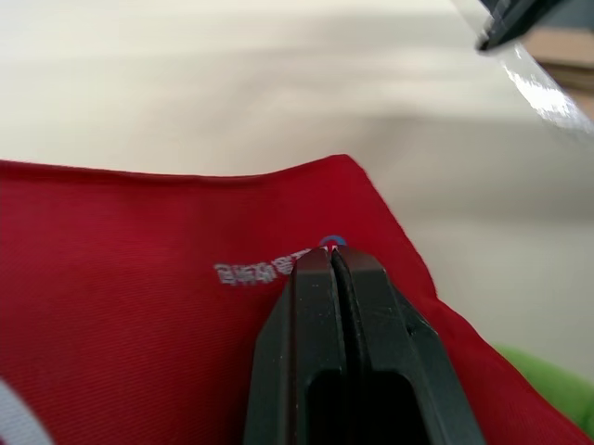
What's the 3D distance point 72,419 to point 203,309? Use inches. 1.2in
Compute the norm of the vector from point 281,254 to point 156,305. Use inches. 1.5in
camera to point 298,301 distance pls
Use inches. 2.6in
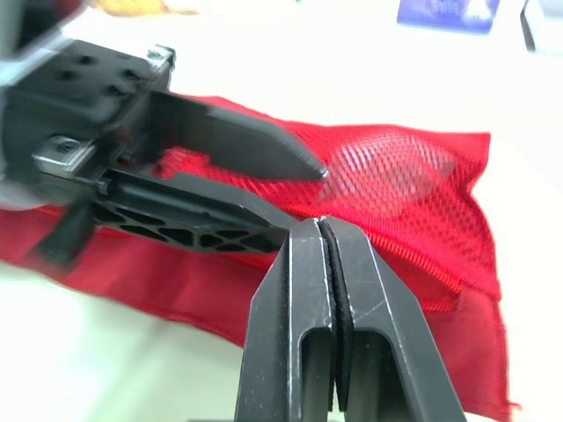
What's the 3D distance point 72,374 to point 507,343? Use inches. 6.7in
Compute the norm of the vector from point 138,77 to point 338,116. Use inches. 6.9in
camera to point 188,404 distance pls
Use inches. 5.0in
